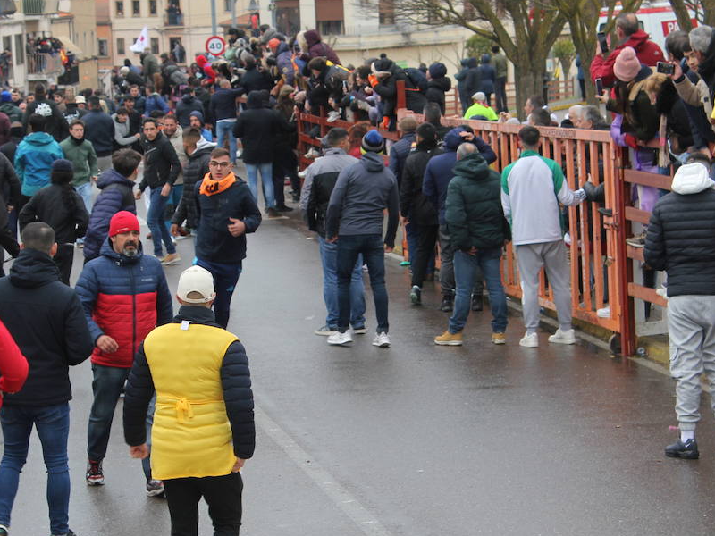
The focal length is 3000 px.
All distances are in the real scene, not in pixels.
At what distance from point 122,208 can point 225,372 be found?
39.5ft

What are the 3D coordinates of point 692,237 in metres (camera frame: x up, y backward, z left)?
(0.22, -21.14, -2.36)

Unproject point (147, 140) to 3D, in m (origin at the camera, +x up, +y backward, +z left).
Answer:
(1.71, -40.25, 2.81)

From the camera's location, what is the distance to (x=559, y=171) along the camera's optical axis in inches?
1126

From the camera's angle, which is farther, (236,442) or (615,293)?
(615,293)

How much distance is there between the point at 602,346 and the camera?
2890 cm

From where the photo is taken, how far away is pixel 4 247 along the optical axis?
28.1m

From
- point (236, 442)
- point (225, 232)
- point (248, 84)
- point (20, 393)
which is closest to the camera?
point (236, 442)

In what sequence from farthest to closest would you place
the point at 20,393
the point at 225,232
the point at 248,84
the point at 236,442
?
the point at 248,84 > the point at 225,232 > the point at 20,393 > the point at 236,442

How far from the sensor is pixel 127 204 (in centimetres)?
2702

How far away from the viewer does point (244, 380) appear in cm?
1460

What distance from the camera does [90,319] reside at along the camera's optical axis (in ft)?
65.0

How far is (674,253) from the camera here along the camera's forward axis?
21344 mm

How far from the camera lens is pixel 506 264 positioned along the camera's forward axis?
1310 inches

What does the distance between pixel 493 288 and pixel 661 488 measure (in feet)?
31.4

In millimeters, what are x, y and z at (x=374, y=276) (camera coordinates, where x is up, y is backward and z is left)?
(-81, -28799, -167)

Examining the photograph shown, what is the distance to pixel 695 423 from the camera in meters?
20.9

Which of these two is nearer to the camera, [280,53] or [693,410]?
[693,410]

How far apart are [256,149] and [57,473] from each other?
2821cm

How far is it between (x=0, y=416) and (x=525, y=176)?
11.7 meters

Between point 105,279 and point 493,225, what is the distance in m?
9.16

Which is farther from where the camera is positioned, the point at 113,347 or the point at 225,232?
the point at 225,232

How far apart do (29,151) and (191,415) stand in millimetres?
21183
